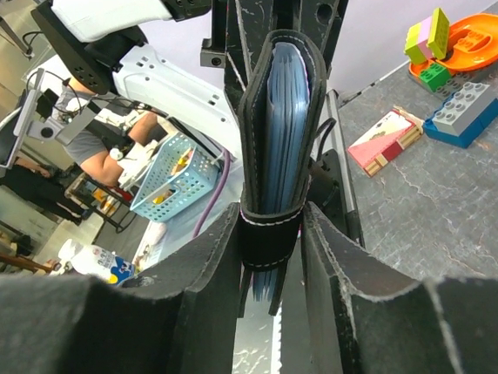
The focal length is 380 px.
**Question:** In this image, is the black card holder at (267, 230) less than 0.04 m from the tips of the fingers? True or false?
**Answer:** true

